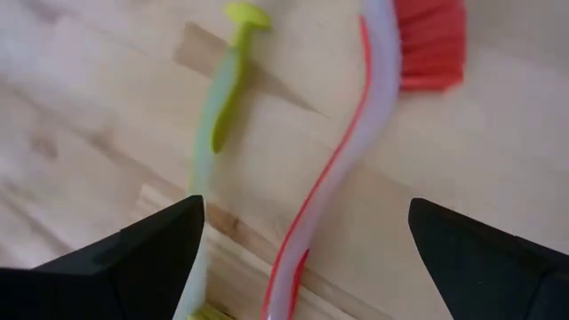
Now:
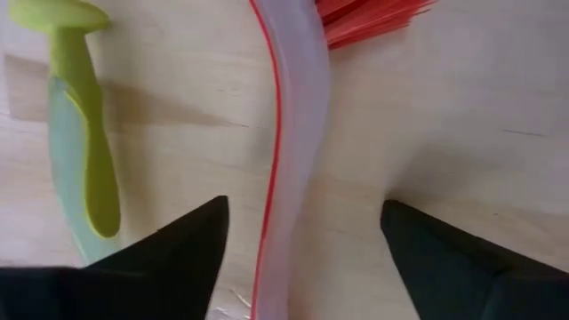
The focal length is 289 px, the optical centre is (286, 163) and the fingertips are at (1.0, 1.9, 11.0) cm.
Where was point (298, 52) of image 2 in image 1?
[378, 85]
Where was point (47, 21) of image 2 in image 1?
[242, 18]
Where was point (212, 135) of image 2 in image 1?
[305, 115]
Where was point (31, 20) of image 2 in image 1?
[237, 13]
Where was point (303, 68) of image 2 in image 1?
[378, 95]
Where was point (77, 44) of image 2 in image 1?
[248, 35]
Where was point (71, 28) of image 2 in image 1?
[251, 26]
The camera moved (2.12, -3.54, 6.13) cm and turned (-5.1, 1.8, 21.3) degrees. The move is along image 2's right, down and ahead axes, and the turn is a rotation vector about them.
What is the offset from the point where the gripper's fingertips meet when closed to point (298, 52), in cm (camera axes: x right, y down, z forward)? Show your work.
Same point in image 1: (378, 85)
Lens distortion: small
With the camera's turn undone = (378, 85) rotated by (5.1, -1.8, -21.3) degrees = (331, 30)
Shift in x = 331 - 298 = 33 px
Pixels from centre = 331 - 286 = 45 px
Depth = (focal length * move right - pixels from centre * move ahead) / shift = (289 * 2.12 - 45 * 6.13) / 33 = (612.68 - 275.85) / 33 = 336.83 / 33 = 10.2 cm
Right of the camera = (x - centre x) * depth / focal length = (298 - 286) * 10.2 / 289 = 0.4 cm
Down from the camera = (y - centre y) * depth / focal length = (52 - 163) * 10.2 / 289 = -3.9 cm
Offset = (right, down, depth) - fingertips = (0.4, -3.9, 10.2) - (1.0, 1.9, 11.0) = (-0.6, -5.8, -0.8) cm
Between the fingers? no
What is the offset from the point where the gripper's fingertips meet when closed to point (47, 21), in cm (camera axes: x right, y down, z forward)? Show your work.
Same point in image 1: (242, 18)
Lens distortion: small
With the camera's turn undone = (242, 18) rotated by (5.1, -1.8, -21.3) degrees = (173, 13)
Shift in x = 173 - 47 = 126 px
Pixels from centre = 173 - 286 = -113 px
Depth = (focal length * move right - pixels from centre * move ahead) / shift = (289 * 2.12 - (-113) * 6.13) / 126 = (612.68 - (-692.69)) / 126 = 1305.37 / 126 = 10.4 cm
Right of the camera = (x - centre x) * depth / focal length = (47 - 286) * 10.4 / 289 = -8.6 cm
Down from the camera = (y - centre y) * depth / focal length = (21 - 163) * 10.4 / 289 = -5.1 cm
Offset = (right, down, depth) - fingertips = (-8.6, -5.1, 10.4) - (1.0, 1.9, 11.0) = (-9.6, -7.0, -0.6) cm
Between the fingers? no
